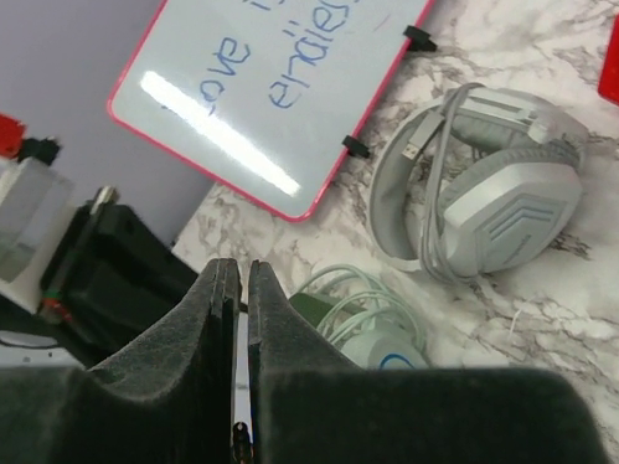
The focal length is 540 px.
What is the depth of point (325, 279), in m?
0.619
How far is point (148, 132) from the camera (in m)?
0.681
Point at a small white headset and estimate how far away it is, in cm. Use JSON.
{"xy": [499, 211], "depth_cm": 39.6}
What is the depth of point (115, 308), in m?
0.261
